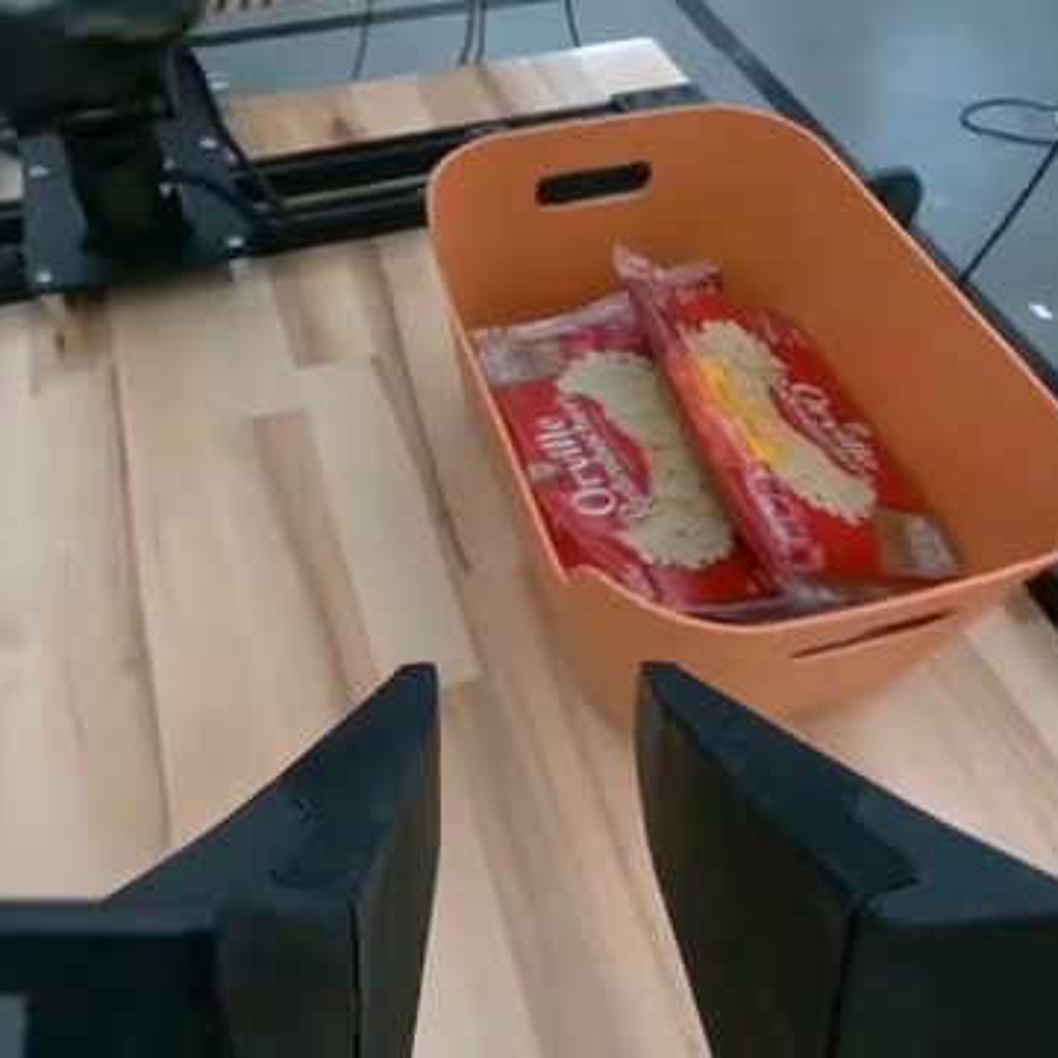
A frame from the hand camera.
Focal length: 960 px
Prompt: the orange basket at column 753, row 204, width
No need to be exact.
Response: 0.19m

